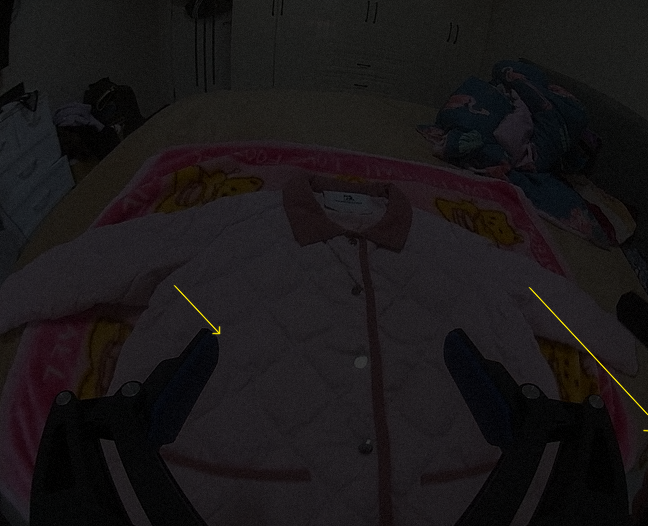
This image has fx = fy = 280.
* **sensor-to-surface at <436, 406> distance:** 25.0 cm
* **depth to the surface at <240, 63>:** 190.3 cm
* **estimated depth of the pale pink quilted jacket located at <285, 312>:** 32.8 cm
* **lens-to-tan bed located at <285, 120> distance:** 93.0 cm
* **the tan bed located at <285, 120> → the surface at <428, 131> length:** 56.9 cm
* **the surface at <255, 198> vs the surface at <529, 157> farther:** the surface at <529, 157>
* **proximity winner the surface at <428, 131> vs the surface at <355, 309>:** the surface at <355, 309>
